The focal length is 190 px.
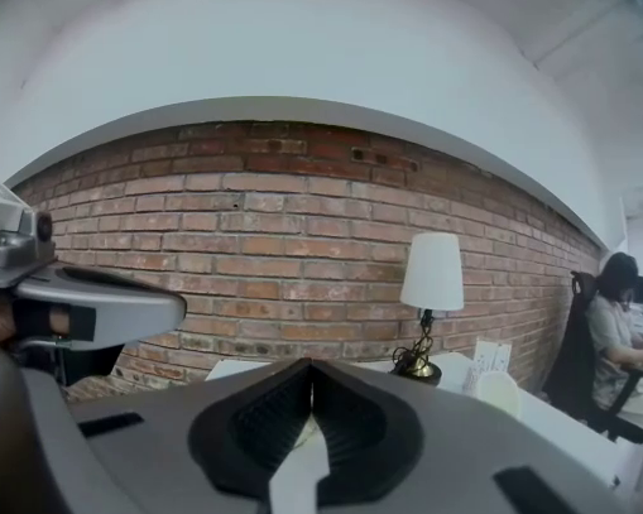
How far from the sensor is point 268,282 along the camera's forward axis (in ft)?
1.602

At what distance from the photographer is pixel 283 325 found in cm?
49.2

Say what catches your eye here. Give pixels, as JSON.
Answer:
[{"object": "vase", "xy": [500, 390]}]

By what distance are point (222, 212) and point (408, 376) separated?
0.647 meters

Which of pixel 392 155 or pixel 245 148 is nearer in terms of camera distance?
pixel 245 148

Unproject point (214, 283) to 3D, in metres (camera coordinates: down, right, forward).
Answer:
(0.069, -0.288, 0.469)

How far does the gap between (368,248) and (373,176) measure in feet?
0.702

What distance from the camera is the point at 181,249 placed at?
1.500ft

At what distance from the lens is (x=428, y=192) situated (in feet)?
1.832

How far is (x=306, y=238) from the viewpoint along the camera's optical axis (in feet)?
1.659

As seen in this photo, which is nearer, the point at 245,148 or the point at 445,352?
the point at 245,148

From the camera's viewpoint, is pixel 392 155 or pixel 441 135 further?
pixel 392 155

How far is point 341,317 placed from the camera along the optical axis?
1.680 feet

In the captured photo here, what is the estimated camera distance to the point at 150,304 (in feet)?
0.298

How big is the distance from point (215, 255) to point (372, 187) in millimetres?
475

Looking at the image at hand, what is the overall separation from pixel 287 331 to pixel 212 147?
0.570 metres

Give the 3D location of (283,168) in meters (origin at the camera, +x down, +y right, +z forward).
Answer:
(-0.245, -0.103, 0.500)

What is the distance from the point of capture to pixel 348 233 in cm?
52.0
